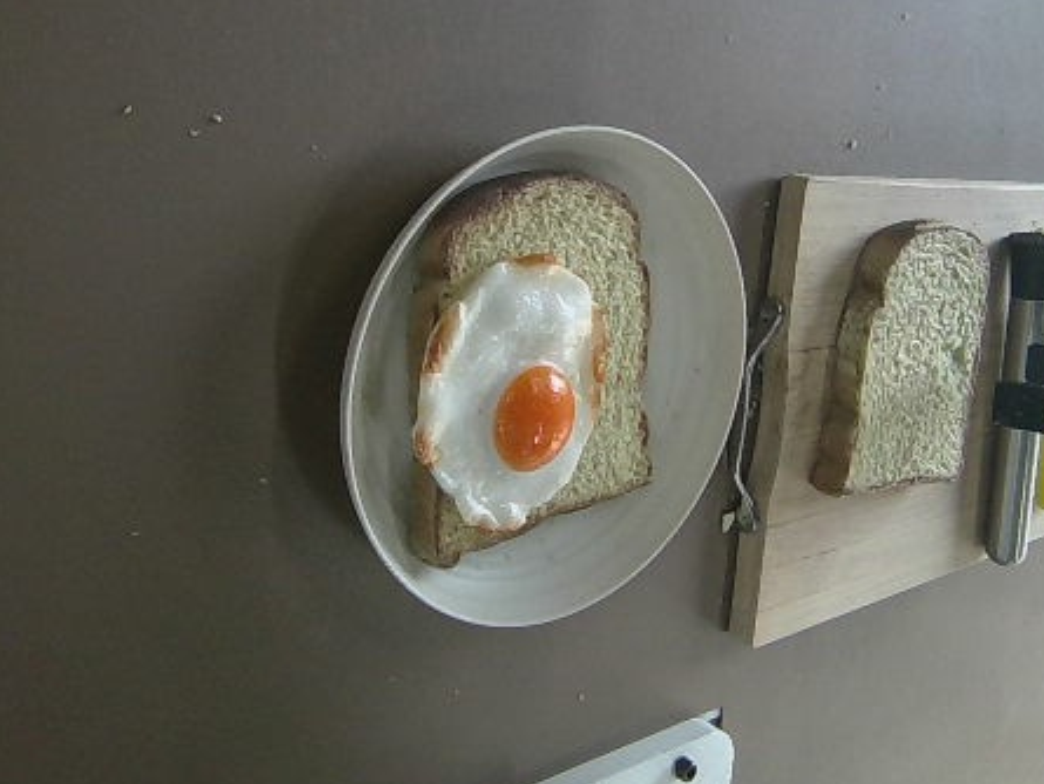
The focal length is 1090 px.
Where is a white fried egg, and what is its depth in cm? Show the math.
Location: (514, 360)
Edges: (489, 526), (530, 257)
Apparent size = √((530 − 489)² + (526 − 257)²) = 272 px
Physical size ≈ 10.2 cm
Depth = focal length × physical size / apparent size = 1090 × 10.2 / 272 = 40.9 cm
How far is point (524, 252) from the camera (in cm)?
40.3
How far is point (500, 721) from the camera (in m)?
0.463
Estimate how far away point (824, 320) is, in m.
0.544
